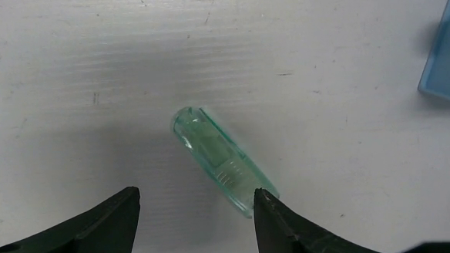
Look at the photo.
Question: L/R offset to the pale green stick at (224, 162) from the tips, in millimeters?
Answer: Just about 16 millimeters to the right.

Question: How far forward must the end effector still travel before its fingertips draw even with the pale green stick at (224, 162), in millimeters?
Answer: Roughly 29 millimeters ahead of the tips.

